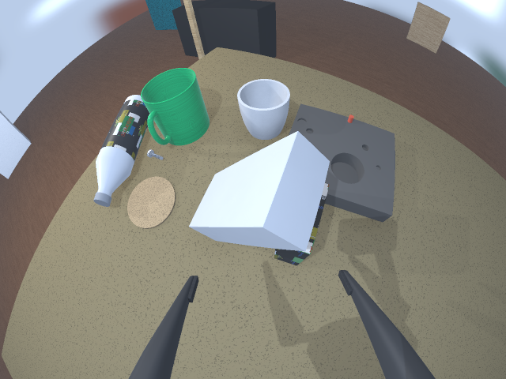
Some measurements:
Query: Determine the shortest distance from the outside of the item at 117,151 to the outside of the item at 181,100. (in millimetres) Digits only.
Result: 28
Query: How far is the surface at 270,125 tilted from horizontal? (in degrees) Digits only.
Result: 84
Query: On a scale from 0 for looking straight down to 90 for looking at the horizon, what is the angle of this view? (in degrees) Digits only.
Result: 27
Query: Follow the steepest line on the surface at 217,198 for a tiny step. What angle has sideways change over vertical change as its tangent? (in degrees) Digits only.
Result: 40
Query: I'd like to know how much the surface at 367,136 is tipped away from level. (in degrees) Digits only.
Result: 0
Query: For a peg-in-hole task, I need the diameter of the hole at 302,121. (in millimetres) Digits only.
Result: 15
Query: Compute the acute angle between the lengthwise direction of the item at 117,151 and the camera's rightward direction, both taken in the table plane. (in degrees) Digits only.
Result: 88
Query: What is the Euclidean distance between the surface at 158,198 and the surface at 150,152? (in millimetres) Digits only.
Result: 96
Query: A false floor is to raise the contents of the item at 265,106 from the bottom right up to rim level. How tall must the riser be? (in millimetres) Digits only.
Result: 72
